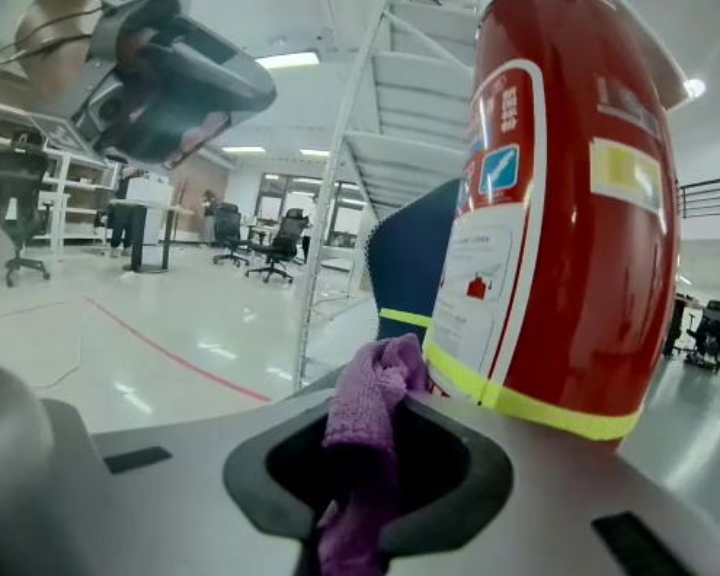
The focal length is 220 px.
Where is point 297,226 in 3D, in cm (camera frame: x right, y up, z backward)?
(-96.7, 94.3, -324.6)

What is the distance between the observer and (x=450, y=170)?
29.89 inches

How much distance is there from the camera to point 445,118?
935 millimetres

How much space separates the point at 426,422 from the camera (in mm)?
72

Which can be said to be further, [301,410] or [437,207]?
[437,207]

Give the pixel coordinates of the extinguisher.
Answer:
(570, 240)

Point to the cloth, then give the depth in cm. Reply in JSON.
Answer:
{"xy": [365, 408], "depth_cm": 8.3}

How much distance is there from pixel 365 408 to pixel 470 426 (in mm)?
41

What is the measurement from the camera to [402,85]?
30.30 inches

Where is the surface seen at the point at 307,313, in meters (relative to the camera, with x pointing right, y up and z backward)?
(-0.183, -0.089, -0.759)

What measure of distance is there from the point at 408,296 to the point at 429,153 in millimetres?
552

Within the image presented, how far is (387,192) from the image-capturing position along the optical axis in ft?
4.16

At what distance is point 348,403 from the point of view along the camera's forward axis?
8.6cm

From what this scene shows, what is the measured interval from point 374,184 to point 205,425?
1279mm

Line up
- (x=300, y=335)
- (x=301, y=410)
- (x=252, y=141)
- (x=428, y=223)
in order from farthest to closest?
(x=252, y=141)
(x=300, y=335)
(x=428, y=223)
(x=301, y=410)

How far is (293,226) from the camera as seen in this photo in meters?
3.25

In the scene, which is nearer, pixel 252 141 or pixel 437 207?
pixel 437 207

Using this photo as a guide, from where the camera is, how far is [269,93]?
0.12 metres

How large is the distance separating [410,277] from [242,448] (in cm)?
36.6
